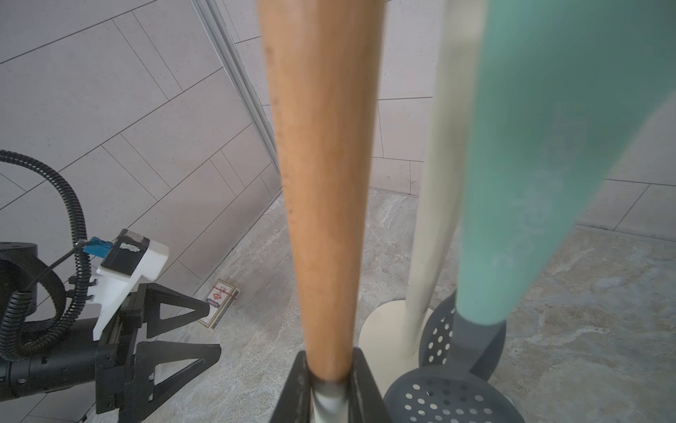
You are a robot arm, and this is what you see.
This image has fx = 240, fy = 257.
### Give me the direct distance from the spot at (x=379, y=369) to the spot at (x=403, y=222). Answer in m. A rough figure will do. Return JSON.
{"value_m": 0.27}

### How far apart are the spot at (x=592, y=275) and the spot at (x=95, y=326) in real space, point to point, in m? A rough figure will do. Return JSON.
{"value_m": 0.63}

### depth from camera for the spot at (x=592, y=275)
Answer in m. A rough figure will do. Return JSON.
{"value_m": 0.35}

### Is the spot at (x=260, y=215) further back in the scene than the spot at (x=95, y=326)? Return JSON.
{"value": true}

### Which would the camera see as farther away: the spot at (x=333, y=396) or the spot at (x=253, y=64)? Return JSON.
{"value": "spot at (x=253, y=64)"}

